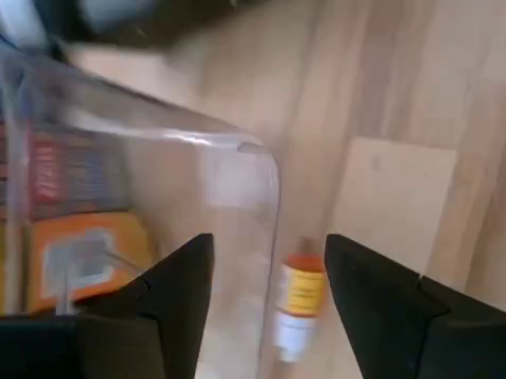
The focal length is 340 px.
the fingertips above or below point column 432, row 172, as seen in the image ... below
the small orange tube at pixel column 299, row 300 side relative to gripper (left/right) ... right
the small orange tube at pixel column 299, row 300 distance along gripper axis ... 2.6 centimetres
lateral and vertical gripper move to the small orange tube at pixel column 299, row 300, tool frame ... right by 1.6 centimetres, down by 3.9 centimetres
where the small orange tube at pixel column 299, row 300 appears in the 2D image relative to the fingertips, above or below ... below
